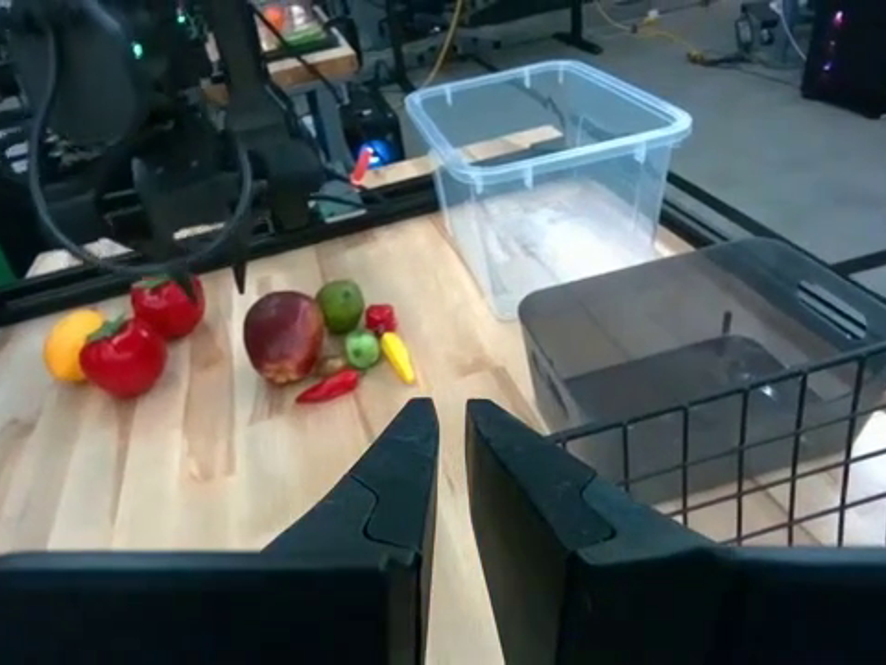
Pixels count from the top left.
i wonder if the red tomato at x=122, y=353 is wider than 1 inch Yep.
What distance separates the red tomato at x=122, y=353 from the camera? 19.8 inches.
